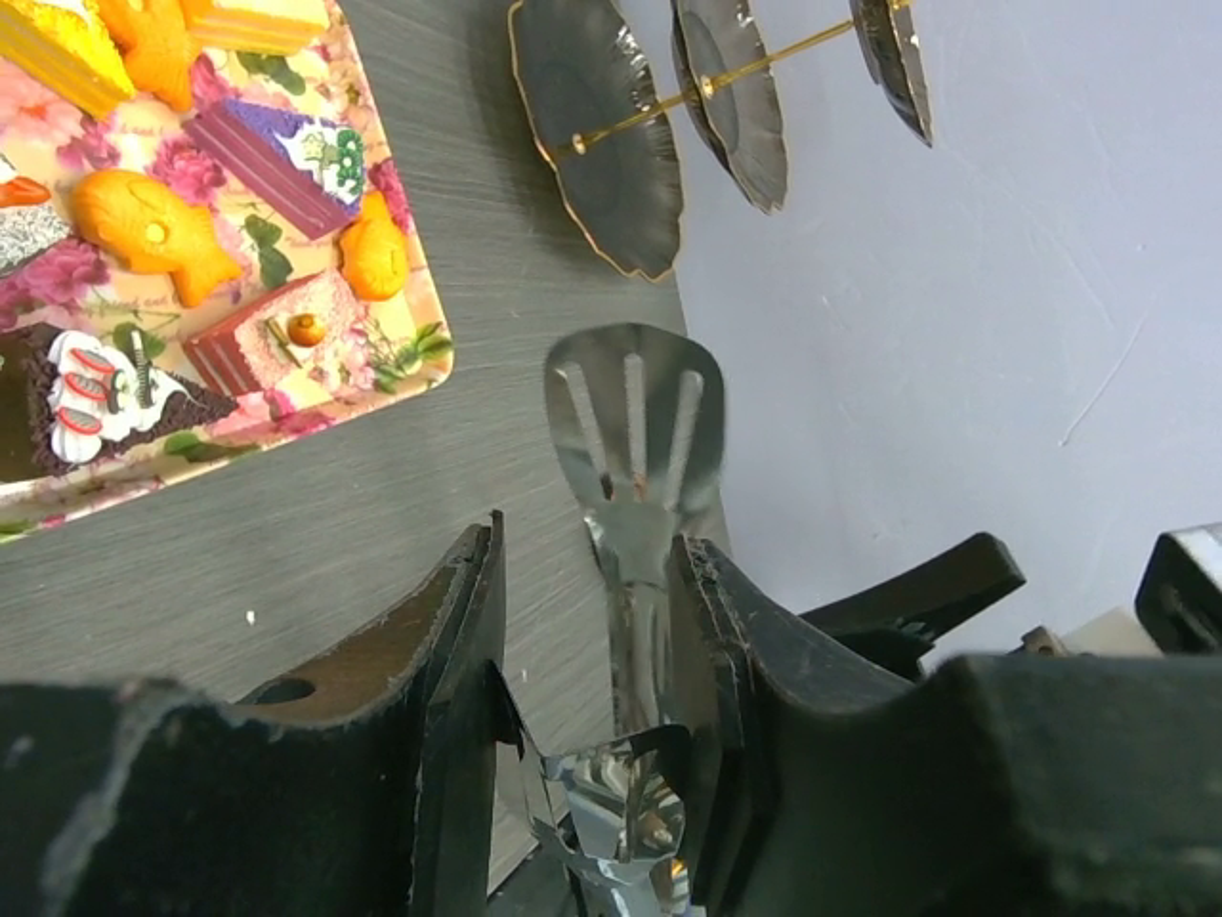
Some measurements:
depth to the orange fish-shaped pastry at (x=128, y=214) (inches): 11
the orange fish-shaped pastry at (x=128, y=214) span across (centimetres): 3
